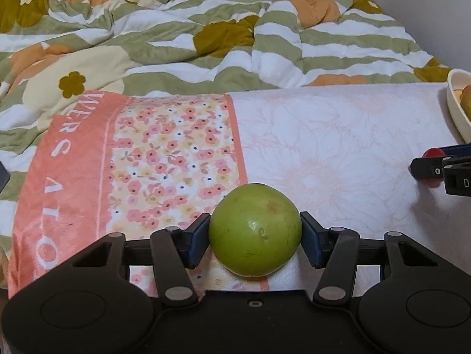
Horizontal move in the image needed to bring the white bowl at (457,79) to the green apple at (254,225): left.
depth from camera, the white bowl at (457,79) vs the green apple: farther
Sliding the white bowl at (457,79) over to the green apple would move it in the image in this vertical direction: down.
